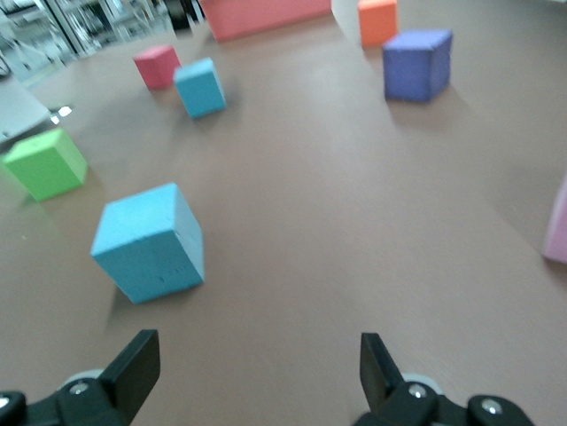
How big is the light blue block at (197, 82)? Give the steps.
Physical size ≈ 7.5 cm
Edge pixels: (191, 64), (208, 113)
Size in pixels = √((208 - 191)² + (113 - 64)²) = 52 px
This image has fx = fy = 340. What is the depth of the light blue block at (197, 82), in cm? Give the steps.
Depth = focal length · physical size / size in pixels = 340 · 7.5 / 52 = 49.0 cm
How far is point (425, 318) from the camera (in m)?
0.207
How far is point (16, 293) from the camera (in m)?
0.313
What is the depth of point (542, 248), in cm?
22.4
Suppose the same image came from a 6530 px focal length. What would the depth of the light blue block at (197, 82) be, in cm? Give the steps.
Depth = focal length · physical size / size in pixels = 6530 · 7.5 / 52 = 941.8 cm
